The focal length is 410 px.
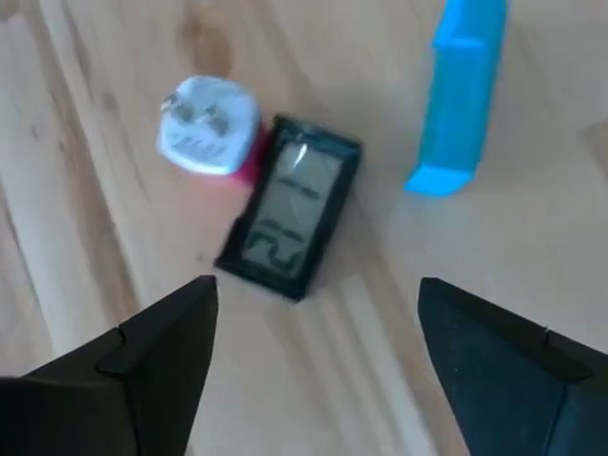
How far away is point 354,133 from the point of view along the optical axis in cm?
16.4

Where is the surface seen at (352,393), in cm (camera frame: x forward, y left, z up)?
(15.6, -1.8, -6.3)

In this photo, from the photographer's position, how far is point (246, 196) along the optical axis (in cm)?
16.6

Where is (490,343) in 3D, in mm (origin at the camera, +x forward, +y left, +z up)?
(78, -35, -22)

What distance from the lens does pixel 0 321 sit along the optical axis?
17.2 cm

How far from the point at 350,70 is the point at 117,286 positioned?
131mm

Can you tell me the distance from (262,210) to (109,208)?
0.230 ft

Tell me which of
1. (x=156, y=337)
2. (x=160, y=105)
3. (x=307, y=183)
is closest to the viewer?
(x=156, y=337)

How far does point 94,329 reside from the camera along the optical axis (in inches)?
6.61

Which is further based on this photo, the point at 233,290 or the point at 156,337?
the point at 233,290

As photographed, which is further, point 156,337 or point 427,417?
point 427,417

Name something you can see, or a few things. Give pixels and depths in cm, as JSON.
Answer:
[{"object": "teal block", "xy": [456, 94], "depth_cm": 12.7}]

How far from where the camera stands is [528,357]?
0.067 m

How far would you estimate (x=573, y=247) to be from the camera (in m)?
0.153

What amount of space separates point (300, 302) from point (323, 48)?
103 millimetres

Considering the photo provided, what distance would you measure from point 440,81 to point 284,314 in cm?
10.1

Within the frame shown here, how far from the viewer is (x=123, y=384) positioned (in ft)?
0.185

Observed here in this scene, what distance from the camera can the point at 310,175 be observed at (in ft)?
0.497
